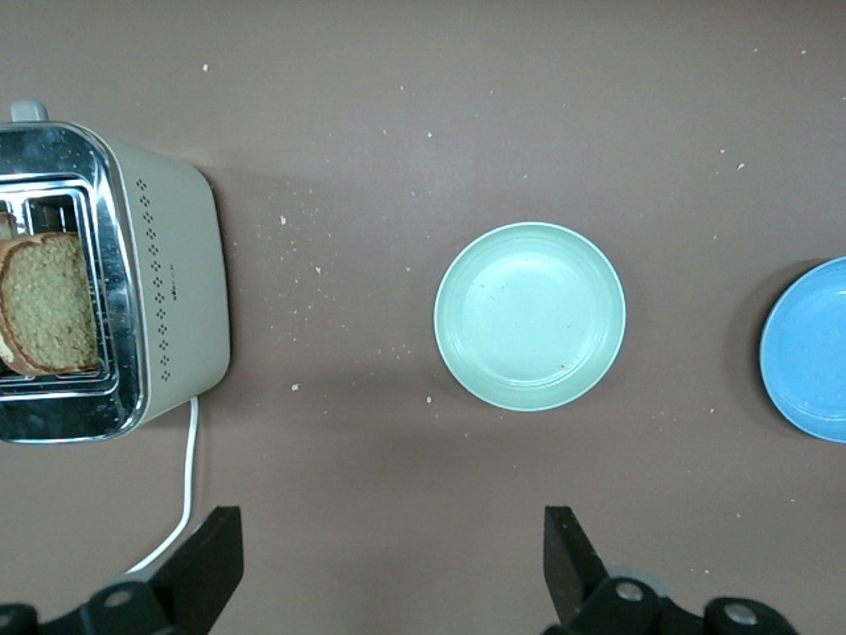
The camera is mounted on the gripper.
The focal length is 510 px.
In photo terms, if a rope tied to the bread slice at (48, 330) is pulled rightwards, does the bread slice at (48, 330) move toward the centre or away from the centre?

toward the centre

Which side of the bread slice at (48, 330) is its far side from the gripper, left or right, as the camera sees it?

left

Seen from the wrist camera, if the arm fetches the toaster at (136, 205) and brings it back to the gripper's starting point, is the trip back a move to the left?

no

